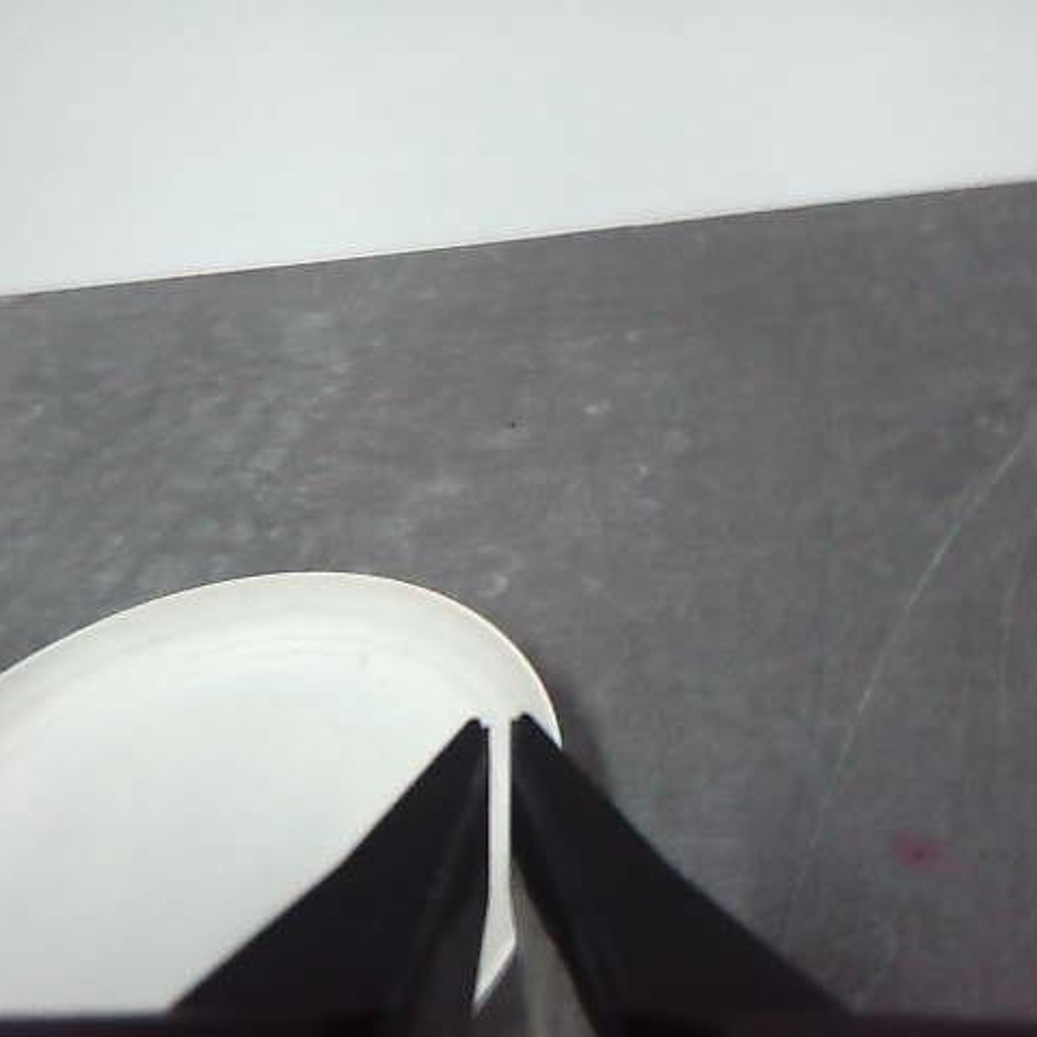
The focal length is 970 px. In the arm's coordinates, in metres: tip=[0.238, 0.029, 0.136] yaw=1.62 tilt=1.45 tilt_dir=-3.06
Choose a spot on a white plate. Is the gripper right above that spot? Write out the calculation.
White plate: at (104, 819)
Spot straight below the gripper: below the image
Gap right in the image ~ -0.139 m
Gap up in the image ~ 0.112 m
Image right, in the arm's axes = (cos(yaw), sin(yaw)) = (cos(1.62), sin(1.62)) = (-0.049, 0.999)
Image up, in the arm's axes = (-sin(yaw), cos(yaw)) = (-0.999, -0.049)
Move = gap right * image right + gap up * image up = -0.139 * (-0.049, 0.999) + 0.112 * (-0.999, -0.049) = (-0.105, -0.144) m
Target = tip + move = (0.238, 0.029) + (-0.105, -0.144) = (0.133, -0.115) m
Distance to move = sqrt((-0.105)**2 + (-0.144)**2) = 0.178 m
Lined up (within 0.02 m)? 0.178 >= 0.02, so no
